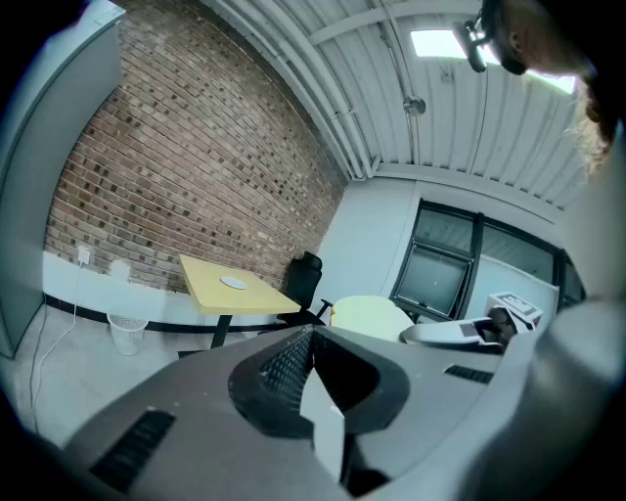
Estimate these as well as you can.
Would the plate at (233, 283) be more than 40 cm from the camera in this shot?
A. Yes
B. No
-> A
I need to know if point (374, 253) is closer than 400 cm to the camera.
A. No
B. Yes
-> B
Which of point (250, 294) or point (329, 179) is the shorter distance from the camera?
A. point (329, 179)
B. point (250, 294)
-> B
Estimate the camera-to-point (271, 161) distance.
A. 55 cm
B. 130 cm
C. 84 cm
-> B
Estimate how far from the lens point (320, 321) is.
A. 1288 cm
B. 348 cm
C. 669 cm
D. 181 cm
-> D
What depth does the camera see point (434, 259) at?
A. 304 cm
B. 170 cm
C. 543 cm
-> B
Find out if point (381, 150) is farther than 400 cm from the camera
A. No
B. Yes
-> A
